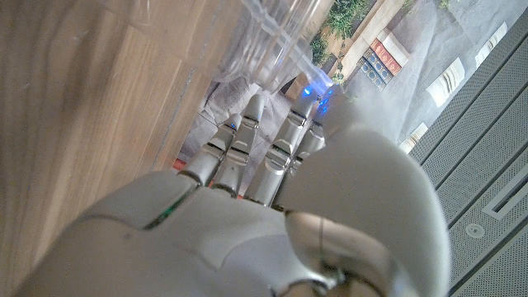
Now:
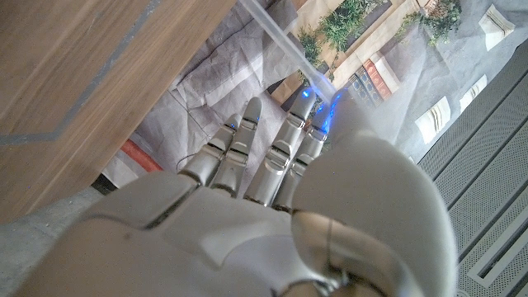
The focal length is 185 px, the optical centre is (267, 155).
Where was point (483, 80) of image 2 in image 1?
[502, 28]
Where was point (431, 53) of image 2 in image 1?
[442, 15]
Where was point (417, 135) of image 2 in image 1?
[428, 102]
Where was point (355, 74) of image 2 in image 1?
[363, 57]
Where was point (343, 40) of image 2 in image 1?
[348, 25]
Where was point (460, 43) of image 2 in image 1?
out of view
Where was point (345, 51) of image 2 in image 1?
[351, 37]
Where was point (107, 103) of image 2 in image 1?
[167, 148]
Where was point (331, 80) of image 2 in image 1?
[339, 70]
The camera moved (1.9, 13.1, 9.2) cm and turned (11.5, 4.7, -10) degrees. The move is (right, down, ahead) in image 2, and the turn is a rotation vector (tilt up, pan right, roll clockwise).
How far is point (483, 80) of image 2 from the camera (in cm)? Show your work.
In image 1: (502, 28)
Lens distortion: small, but non-square pixels can throw off triangulation
Estimated depth ≈ 68.0 cm
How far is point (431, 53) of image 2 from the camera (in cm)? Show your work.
In image 1: (442, 15)
Lens distortion: small, but non-square pixels can throw off triangulation
Estimated depth ≈ 63.3 cm
